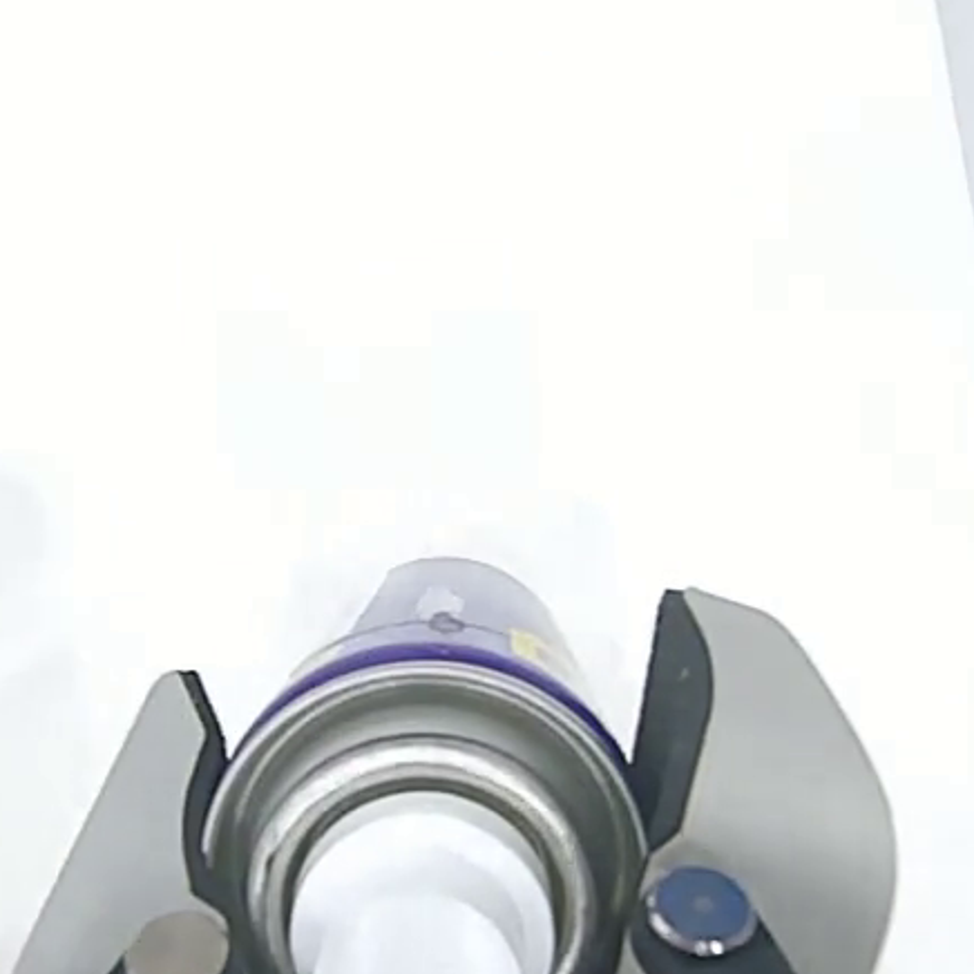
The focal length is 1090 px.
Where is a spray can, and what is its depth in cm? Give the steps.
Location: (427, 825)
Edge pixels: (225, 889), (622, 766)
Span in pixels = sqrt((622 - 225)**2 + (889 - 766)**2) = 416 px
Real span ~ 3.7 cm
Depth = focal length * real span / span in pixels = 1090 * 3.7 / 416 = 9.7 cm
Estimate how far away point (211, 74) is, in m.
0.22
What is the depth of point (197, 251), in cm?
22.6
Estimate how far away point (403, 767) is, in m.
0.09
